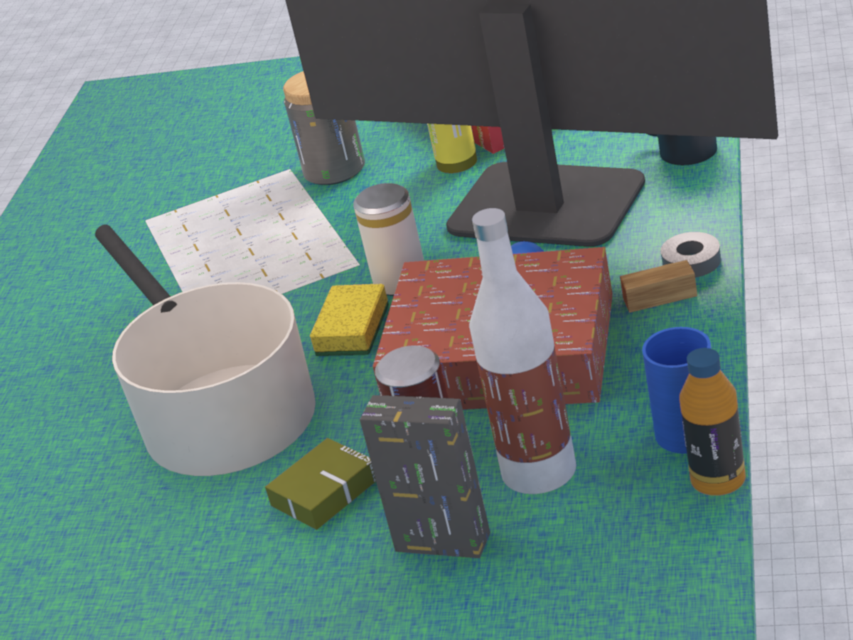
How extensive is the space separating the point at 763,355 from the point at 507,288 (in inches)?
71.43

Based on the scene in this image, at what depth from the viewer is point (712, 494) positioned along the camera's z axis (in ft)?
5.389

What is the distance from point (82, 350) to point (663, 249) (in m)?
0.709

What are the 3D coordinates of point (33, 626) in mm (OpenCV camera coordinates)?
(-386, 300, 1676)

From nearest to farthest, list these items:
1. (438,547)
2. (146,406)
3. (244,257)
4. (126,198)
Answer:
(438,547)
(146,406)
(244,257)
(126,198)

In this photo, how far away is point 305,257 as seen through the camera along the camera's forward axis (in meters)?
2.152

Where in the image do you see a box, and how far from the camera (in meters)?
(321, 483), 1.728 meters

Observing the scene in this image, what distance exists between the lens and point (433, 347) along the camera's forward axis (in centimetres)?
182.1

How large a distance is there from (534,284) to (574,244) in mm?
185

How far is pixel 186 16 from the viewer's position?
523.9 cm

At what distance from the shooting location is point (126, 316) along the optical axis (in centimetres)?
211.7

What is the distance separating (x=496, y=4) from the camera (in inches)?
78.32

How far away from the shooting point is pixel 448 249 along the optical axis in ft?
6.900

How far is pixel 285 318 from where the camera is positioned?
74.27 inches

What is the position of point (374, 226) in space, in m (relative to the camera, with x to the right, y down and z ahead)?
(-0.060, -0.108, 1.981)

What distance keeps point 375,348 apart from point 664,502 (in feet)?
1.464

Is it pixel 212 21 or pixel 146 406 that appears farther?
pixel 212 21

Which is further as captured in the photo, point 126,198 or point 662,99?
point 126,198
